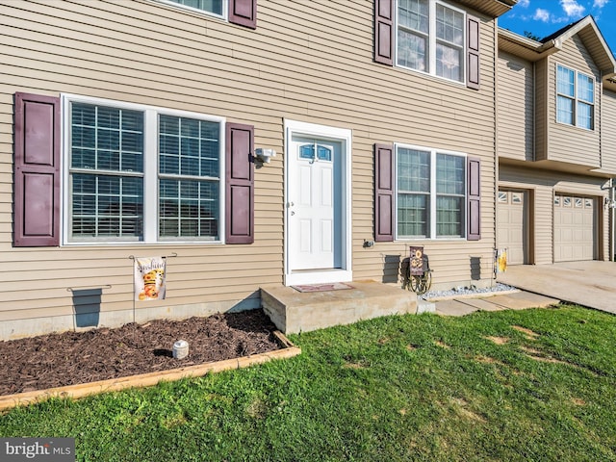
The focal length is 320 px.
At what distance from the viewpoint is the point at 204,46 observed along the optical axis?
3.85 meters

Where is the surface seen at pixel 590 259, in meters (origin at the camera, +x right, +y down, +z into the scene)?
(8.63, 0.87, 9.81)

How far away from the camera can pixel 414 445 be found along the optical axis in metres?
1.83

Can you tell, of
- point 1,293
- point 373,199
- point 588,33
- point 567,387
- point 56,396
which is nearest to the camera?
point 56,396

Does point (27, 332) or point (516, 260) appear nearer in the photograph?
point (27, 332)

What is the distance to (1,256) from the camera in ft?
9.98

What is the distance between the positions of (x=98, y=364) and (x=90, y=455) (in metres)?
1.09

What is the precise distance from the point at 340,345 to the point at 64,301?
2.81 m

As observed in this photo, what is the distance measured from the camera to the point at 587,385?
99.1 inches

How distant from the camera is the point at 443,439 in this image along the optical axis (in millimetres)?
1886

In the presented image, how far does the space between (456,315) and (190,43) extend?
4733 mm

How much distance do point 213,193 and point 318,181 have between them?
1.50 meters

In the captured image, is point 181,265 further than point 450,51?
No

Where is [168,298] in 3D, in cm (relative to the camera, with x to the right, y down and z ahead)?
(-159, 78, 367)

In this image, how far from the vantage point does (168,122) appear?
3.69 metres

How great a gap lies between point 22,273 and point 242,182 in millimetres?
2361

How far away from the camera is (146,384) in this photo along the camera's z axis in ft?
7.62

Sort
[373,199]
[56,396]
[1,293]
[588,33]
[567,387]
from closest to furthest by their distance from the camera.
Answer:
[56,396]
[567,387]
[1,293]
[373,199]
[588,33]

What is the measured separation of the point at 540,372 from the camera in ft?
8.88

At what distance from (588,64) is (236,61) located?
9.54 meters

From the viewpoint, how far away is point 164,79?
12.0 feet

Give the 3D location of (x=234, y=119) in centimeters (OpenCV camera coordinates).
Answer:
(-91, -138, 398)

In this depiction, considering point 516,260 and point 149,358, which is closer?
point 149,358
